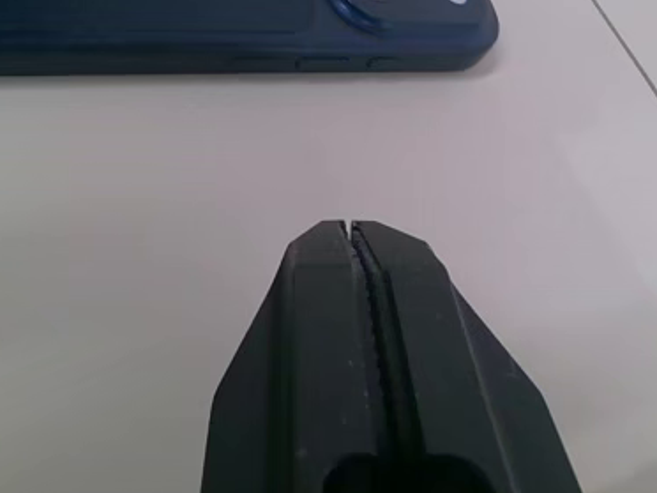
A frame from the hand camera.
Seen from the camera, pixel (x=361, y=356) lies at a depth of 3 inches.
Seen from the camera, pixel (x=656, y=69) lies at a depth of 9 inches.
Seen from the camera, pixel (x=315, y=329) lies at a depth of 3 inches.
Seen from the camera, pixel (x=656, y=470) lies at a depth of 7 inches.
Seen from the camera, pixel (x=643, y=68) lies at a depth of 9 inches.
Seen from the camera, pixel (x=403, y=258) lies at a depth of 3 inches.
